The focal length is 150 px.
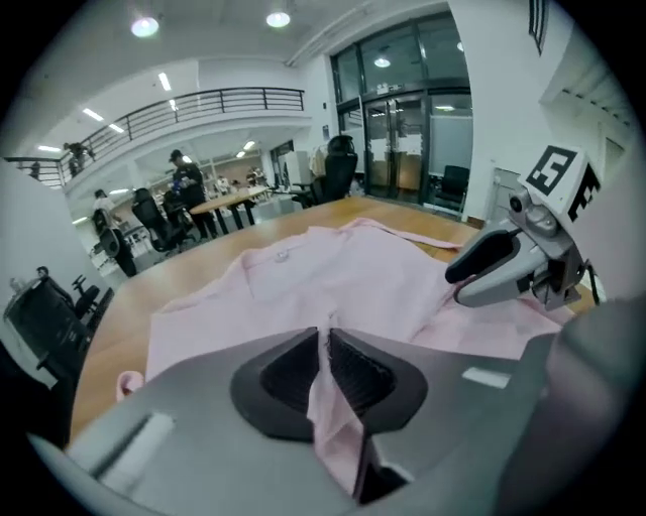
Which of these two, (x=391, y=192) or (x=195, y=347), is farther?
(x=391, y=192)

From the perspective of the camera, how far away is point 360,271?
0.790 ft

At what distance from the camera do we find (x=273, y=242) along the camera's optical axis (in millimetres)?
368

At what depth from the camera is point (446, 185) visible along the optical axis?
90.31 inches

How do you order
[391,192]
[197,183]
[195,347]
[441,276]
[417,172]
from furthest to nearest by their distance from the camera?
[391,192], [417,172], [197,183], [441,276], [195,347]

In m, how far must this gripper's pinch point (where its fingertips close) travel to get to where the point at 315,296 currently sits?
0.099

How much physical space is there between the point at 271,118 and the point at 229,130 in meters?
1.265

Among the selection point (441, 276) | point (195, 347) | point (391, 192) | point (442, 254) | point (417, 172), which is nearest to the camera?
point (195, 347)

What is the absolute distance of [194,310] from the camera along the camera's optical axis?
0.634 feet

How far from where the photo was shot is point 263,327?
0.169 metres

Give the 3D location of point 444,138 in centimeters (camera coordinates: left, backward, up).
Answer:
(-246.0, -206.9, 232.9)

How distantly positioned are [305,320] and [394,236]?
249 millimetres

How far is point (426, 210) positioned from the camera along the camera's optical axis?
2.842 meters

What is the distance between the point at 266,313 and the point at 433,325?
20.4cm

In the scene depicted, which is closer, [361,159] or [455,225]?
[455,225]

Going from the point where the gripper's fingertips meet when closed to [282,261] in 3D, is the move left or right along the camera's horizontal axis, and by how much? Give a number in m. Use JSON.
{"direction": "left", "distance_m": 0.083}

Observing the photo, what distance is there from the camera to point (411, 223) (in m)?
0.391

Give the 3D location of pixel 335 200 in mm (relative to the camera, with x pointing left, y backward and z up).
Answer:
(-138, -1373, 518)

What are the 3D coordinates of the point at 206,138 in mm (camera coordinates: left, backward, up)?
(3268, -3086, 3349)

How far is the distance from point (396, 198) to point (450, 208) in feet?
4.502

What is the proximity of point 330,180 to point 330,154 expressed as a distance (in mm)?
219

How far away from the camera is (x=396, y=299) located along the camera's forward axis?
182 millimetres

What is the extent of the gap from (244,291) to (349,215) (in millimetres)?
384

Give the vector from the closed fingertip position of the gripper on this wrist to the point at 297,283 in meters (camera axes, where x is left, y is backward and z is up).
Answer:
(0.045, -0.124, 0.009)

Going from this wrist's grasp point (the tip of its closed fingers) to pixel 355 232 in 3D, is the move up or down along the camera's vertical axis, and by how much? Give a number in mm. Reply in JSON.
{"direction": "up", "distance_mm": 107}

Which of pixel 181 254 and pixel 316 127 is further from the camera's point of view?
pixel 316 127

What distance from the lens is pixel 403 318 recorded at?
0.158 metres
